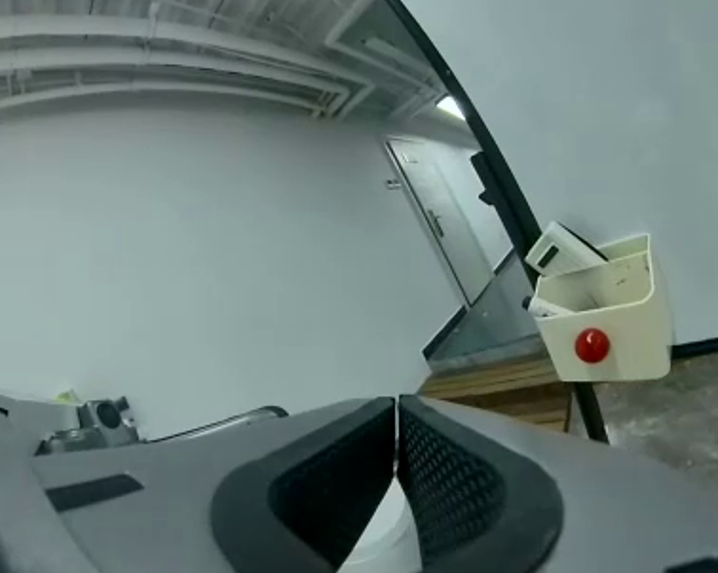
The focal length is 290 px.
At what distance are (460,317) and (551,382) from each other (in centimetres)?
136.5

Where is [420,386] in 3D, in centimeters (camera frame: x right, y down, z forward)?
(42.2, 71.0, 195.5)

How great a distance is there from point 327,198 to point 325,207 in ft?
0.295

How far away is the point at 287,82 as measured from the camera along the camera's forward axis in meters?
1.885

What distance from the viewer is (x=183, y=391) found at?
110.4cm

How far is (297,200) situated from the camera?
1825 millimetres

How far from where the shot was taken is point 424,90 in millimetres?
2661

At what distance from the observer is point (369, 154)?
2.521m

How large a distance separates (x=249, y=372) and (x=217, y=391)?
17.2 cm

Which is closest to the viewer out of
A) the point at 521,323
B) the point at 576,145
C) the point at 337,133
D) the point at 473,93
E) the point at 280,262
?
the point at 576,145

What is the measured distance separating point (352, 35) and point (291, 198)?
1340 mm

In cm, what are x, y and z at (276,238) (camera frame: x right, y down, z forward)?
(-48.2, -27.4, 163.5)

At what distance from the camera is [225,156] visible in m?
1.569

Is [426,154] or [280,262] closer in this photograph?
[280,262]

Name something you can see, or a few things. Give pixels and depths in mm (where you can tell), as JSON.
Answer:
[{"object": "cream holder", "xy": [606, 321], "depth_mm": 188}, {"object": "large whiteboard", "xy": [699, 35]}]

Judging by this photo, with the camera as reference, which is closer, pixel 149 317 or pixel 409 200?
pixel 149 317

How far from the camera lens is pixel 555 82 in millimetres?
212

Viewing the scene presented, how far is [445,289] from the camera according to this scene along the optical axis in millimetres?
2556
